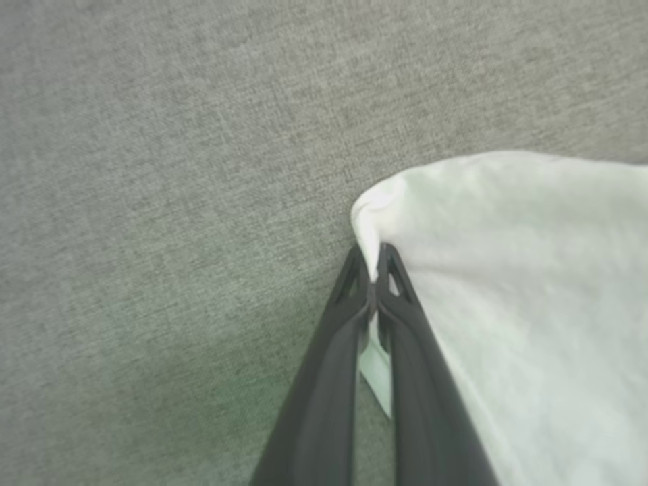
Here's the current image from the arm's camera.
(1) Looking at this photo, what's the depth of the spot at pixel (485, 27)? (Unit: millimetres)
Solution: 86
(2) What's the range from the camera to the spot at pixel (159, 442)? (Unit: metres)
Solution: 0.106
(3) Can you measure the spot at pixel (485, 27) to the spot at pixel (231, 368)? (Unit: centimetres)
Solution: 12.3
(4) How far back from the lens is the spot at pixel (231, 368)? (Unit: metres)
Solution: 0.101
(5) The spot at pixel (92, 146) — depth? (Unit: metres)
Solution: 0.100
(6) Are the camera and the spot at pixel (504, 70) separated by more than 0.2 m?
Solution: no
